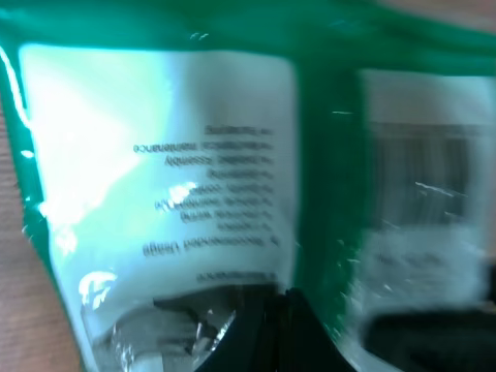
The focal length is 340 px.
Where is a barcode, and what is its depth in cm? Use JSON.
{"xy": [424, 154], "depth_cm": 15.2}
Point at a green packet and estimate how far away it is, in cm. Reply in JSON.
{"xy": [255, 138], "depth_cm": 11.2}
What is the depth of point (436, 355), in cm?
11.2
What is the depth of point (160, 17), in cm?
8.9
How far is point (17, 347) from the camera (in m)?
0.100
